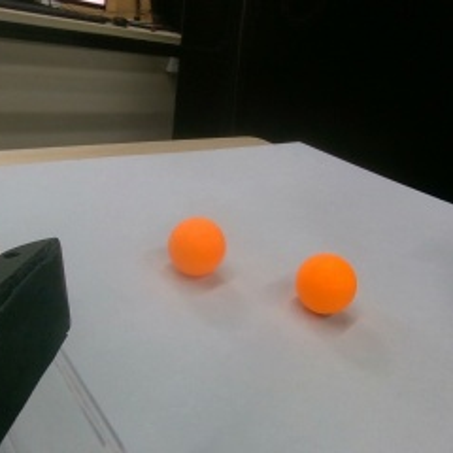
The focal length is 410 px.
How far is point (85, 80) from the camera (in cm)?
157.7
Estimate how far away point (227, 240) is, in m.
0.347
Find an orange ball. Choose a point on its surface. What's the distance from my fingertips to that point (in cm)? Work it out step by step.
Where the fingertips would meet: pixel (256, 253), depth: about 11.4 cm
Orange ball: pixel (197, 242), depth: about 26.9 cm
Ahead = object depth - fingertip depth = 26.9 - 11.4 = 15.5 cm
Right of the fingertips: about -2.5 cm
Down from the fingertips: about 0.3 cm
Distance = sqrt(ahead^2 + right^2 + down^2) = sqrt(15.5^2 + (-2.5)^2 + 0.3^2) = 15.7 cm
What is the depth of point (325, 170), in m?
0.582
